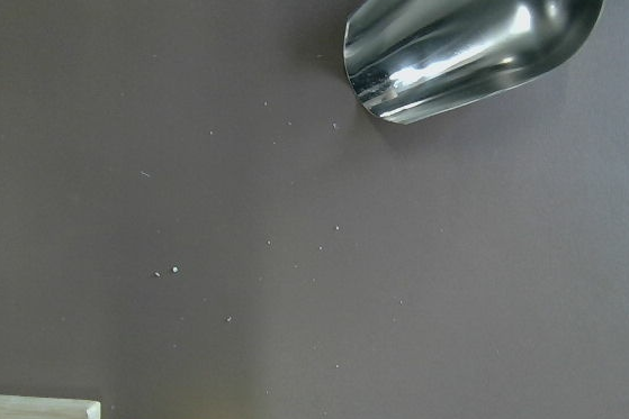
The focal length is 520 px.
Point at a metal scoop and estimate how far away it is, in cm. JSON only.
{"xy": [472, 32], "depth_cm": 30.3}
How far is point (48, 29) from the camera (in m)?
0.313
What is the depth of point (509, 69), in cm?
30.3
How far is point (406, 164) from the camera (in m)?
0.327
